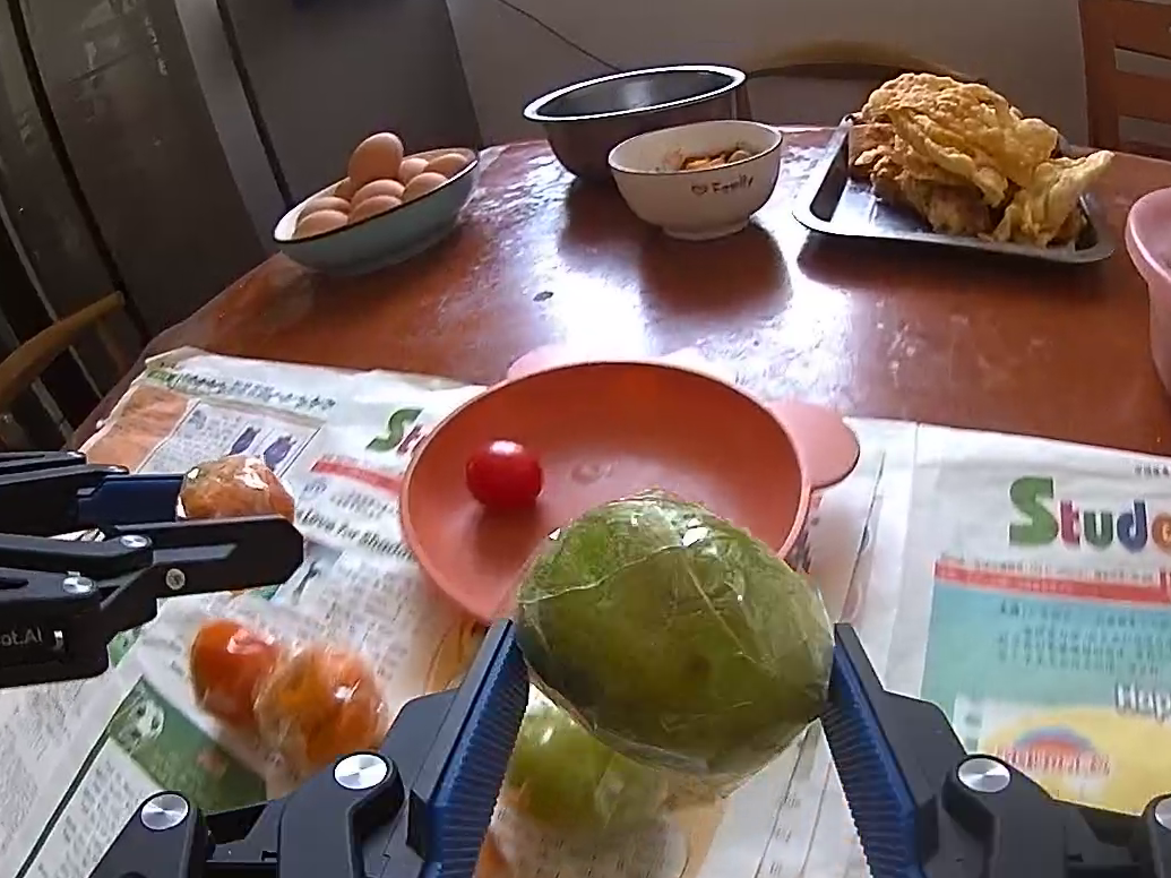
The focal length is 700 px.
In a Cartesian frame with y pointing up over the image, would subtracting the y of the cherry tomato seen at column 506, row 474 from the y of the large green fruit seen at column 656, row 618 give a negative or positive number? negative
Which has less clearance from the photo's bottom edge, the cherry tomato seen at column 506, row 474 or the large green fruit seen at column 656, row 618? the large green fruit
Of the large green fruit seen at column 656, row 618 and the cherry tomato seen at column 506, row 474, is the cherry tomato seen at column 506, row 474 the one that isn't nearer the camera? yes
